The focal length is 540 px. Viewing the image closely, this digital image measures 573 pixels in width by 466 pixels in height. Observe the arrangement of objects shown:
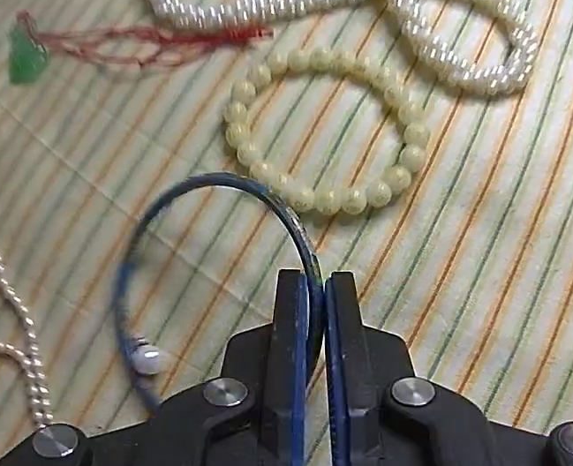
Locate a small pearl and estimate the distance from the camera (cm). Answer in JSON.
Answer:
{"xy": [149, 359], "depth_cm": 15.6}

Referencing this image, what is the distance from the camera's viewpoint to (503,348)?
0.142 metres

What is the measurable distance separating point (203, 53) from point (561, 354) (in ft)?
0.496

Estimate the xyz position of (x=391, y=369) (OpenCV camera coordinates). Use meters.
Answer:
(0.018, 0.024, 0.093)

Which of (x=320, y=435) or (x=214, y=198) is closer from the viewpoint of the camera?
(x=320, y=435)

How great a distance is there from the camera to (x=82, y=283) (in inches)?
6.53

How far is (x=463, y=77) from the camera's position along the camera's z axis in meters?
0.161

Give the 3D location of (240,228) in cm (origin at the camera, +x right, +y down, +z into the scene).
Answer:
(-1.4, -0.1, 16.3)

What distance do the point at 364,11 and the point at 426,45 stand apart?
27 millimetres

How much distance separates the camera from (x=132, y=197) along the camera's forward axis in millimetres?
171

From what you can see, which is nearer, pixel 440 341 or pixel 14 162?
pixel 440 341

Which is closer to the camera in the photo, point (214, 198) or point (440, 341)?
point (440, 341)

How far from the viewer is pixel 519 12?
0.166 metres

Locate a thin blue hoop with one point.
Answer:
[211,181]

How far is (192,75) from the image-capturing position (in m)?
0.179

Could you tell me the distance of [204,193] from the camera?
6.58 inches

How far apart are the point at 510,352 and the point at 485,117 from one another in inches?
2.87

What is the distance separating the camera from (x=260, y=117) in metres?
0.171

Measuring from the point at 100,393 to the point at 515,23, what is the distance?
0.597 feet

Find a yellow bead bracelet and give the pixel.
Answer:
[326, 137]
